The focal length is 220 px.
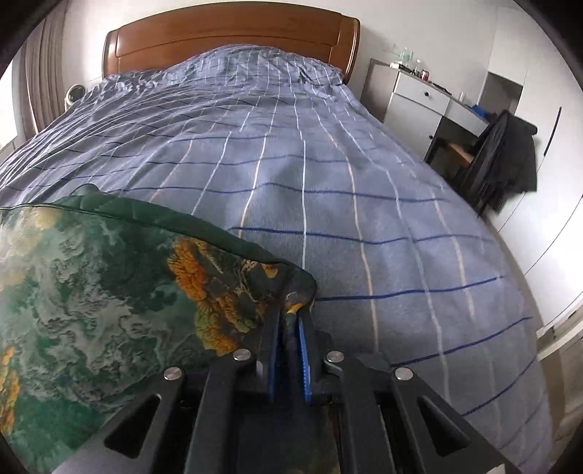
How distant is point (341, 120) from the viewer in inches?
18.20

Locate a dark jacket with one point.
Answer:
(502, 160)

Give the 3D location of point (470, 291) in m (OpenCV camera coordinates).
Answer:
(0.158, 0.035, 0.146)

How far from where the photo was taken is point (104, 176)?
0.701 feet

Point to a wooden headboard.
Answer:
(226, 36)

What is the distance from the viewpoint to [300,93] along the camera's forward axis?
68.3cm

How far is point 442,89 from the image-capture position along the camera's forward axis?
110.5 cm

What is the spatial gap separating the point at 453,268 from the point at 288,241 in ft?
0.48

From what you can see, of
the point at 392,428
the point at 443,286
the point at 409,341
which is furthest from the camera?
the point at 443,286

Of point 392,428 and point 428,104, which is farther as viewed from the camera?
point 428,104

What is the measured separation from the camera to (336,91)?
77.5 centimetres

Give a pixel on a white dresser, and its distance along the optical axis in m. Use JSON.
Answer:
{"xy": [415, 105], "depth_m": 1.031}

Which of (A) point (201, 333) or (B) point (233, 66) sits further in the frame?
(B) point (233, 66)

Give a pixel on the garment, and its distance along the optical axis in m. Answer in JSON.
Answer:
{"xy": [109, 299], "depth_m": 0.071}

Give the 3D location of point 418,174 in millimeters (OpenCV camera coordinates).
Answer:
(186, -111, 271)

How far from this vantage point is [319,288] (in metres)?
0.14

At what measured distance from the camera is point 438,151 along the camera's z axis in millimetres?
1500

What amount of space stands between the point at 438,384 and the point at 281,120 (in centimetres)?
46.3

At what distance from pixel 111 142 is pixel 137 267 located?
379 mm

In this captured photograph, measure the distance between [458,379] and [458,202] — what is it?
8.96 inches

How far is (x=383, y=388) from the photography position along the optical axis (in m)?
0.06
